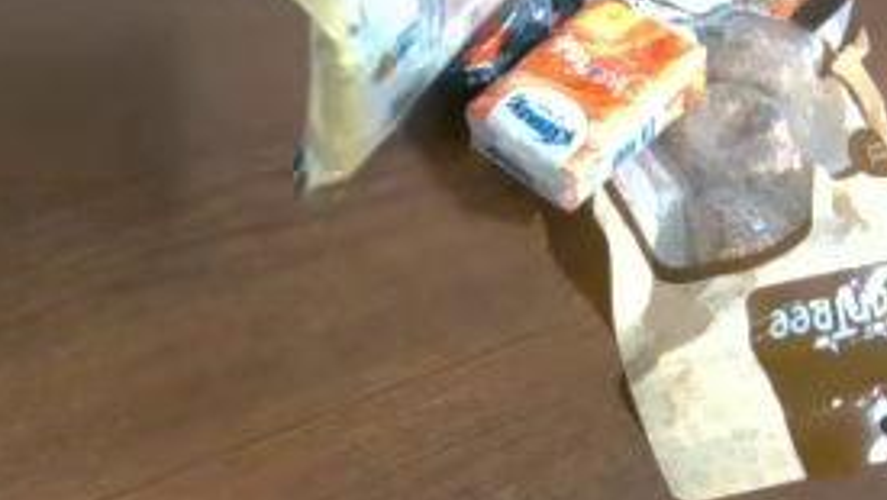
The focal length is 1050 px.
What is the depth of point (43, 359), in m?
0.317
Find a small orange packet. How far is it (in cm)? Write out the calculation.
Position in the image: (607, 82)
Endpoints: (509, 169), (667, 27)
Size in the image = sqrt((667 - 509)^2 + (169 - 27)^2) = 212 px
Real size ≈ 7.9 cm
Depth = focal length * real size / size in the image = 1050 * 7.9 / 212 = 39.1 cm
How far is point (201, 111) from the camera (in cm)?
38.7
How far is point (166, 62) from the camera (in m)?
0.397
